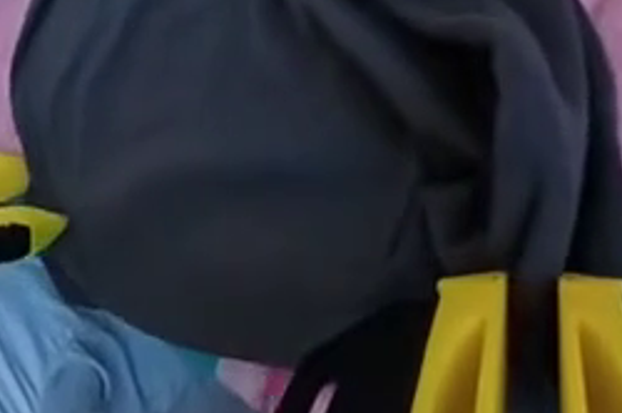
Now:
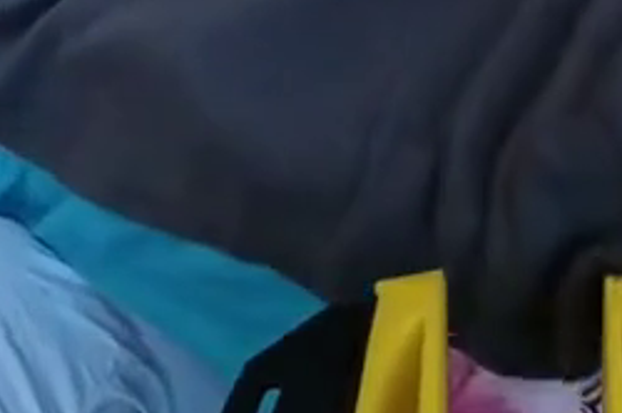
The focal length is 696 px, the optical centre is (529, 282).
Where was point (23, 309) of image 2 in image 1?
out of view
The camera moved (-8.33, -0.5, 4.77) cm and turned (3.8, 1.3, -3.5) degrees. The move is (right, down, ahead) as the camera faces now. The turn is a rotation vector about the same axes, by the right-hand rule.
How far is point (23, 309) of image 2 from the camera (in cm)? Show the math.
Match in image 1: out of view, so can't triangulate
Depth ≈ 33.1 cm
